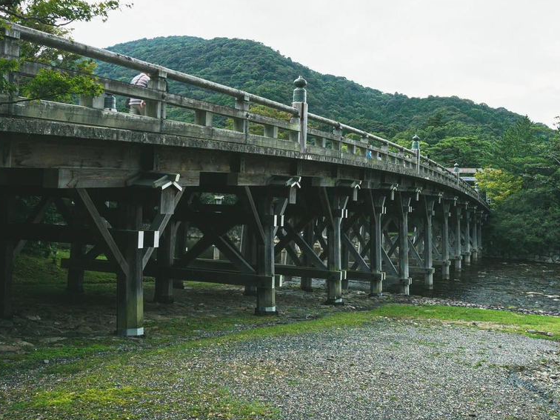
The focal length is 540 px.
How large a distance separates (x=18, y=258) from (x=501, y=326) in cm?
1318

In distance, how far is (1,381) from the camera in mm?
5269

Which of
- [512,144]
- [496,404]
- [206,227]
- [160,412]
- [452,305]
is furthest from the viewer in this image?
[512,144]

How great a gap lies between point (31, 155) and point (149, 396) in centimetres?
296

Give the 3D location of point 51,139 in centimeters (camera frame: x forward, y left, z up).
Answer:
(606, 259, 80)

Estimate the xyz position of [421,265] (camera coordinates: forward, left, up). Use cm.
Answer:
(2376, -616, -242)

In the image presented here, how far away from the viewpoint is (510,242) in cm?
4235

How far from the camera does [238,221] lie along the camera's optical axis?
10719mm

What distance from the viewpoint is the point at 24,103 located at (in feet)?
18.1

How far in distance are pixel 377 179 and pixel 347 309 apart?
4857 millimetres

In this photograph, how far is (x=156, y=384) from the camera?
520 centimetres

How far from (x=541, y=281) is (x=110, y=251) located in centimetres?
2480

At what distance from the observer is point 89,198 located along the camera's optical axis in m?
6.91

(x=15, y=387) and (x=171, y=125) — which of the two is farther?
(x=171, y=125)

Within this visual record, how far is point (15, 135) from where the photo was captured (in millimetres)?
5647

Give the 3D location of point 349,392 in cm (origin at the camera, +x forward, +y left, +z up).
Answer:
(537, -68, -180)

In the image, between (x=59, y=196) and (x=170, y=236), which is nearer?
(x=59, y=196)

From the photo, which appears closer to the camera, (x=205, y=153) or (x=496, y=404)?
(x=496, y=404)

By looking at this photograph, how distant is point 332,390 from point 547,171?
5003 centimetres

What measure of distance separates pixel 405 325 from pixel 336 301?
11.3 feet

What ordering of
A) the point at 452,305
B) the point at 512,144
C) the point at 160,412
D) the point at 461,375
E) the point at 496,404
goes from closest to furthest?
the point at 160,412 < the point at 496,404 < the point at 461,375 < the point at 452,305 < the point at 512,144

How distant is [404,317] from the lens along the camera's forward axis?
39.2ft

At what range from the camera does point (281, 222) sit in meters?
11.2
